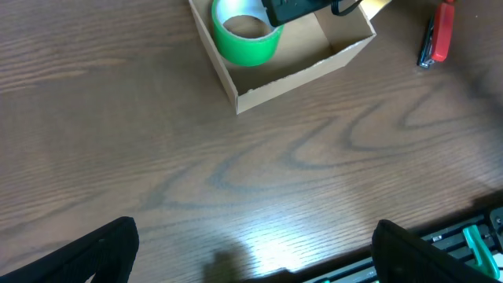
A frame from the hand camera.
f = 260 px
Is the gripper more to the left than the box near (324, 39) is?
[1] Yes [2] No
[1]
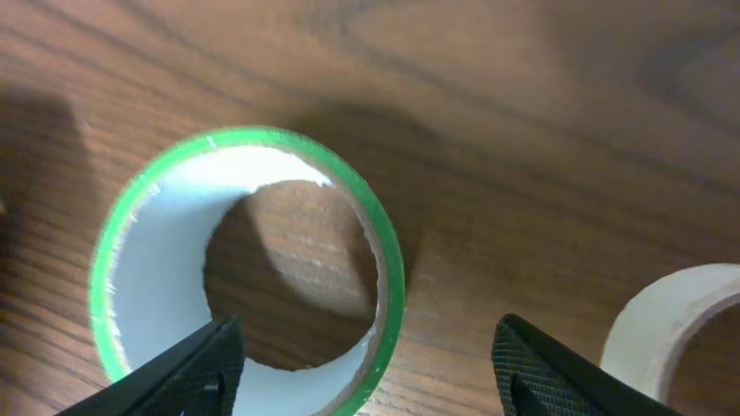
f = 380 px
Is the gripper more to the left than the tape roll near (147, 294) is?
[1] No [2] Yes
[1]
